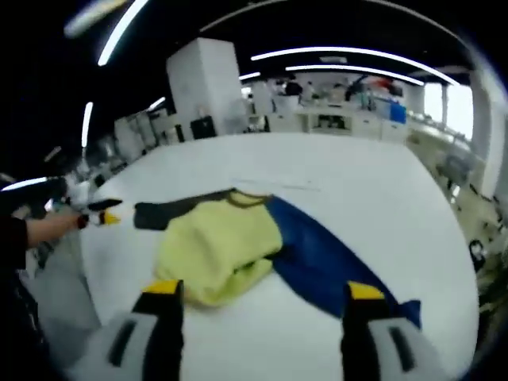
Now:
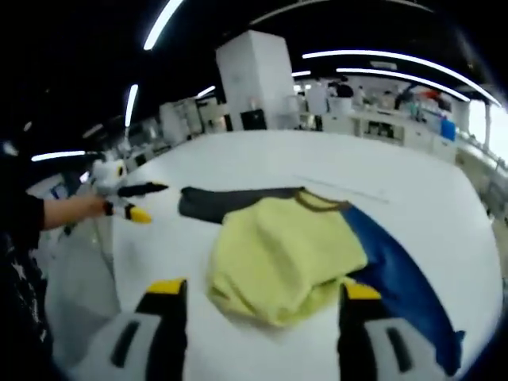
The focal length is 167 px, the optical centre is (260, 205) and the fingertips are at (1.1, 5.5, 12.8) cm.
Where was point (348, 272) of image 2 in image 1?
[265, 255]
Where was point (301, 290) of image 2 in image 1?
[221, 272]
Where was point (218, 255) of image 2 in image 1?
[162, 255]
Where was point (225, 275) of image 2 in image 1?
[166, 270]
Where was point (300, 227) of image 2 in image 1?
[228, 223]
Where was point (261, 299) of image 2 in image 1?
[192, 283]
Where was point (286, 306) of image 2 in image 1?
[211, 286]
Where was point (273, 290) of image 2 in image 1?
[200, 276]
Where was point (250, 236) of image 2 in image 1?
[186, 236]
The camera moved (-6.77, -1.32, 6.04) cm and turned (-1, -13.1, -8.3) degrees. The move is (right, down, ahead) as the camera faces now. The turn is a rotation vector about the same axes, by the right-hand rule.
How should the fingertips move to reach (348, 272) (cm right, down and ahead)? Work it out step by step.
In image 1: (265, 255)
Lens distortion: too large to triangulate
Estimated depth ≈ 20.9 cm
Right of the camera ≈ 13.1 cm
Down from the camera ≈ 10.0 cm
From the fingertips = (right, down, depth) - fingertips = (13.1, 10.0, 20.9) - (1.1, 5.5, 12.8) = (12.0, 4.5, 8.1) cm
Is that point where the fingertips would close? no
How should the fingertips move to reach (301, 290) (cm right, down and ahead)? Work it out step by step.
In image 1: (221, 272)
Lens distortion: too large to triangulate
Estimated depth ≈ 18.2 cm
Right of the camera ≈ 5.0 cm
Down from the camera ≈ 10.4 cm
From the fingertips = (right, down, depth) - fingertips = (5.0, 10.4, 18.2) - (1.1, 5.5, 12.8) = (3.9, 4.9, 5.4) cm
Is that point where the fingertips would close? no
